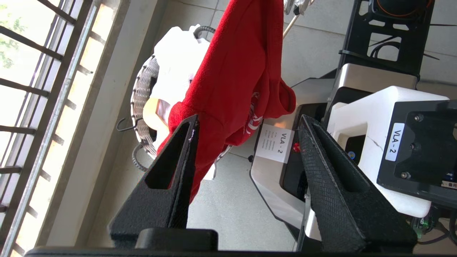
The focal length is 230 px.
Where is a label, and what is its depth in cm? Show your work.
Location: (398, 126)
Opposite edges: (390, 160), (399, 123)
Span in the image = √((399 − 390)² + (160 − 123)²) = 38 px
True span ≈ 4.0 cm
Distance = focal length × true span ÷ span in the image = 230 × 4.0 ÷ 38 = 24.2 cm
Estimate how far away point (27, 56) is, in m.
0.704
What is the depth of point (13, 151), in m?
0.735
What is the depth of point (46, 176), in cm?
78.2
